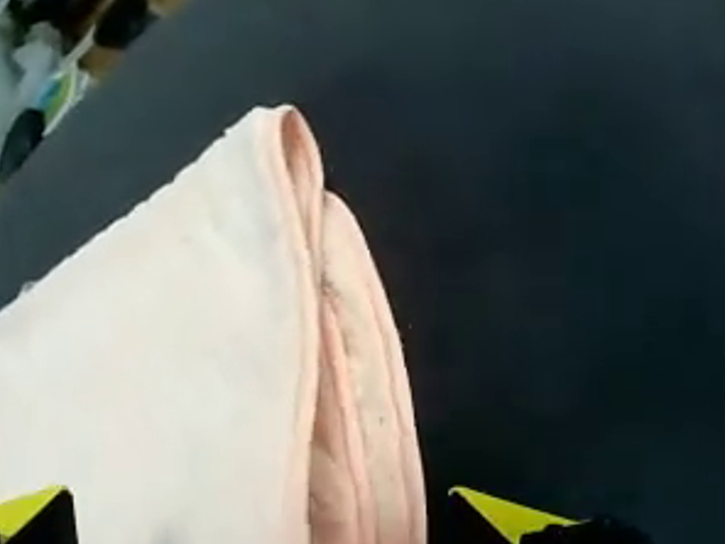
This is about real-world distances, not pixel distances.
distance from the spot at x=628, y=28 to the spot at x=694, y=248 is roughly 77 millimeters
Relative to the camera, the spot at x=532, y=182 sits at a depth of 152 millimeters.
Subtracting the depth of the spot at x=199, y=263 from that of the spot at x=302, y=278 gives -25 millimeters.
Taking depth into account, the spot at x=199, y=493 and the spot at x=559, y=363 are 110 millimeters apart.
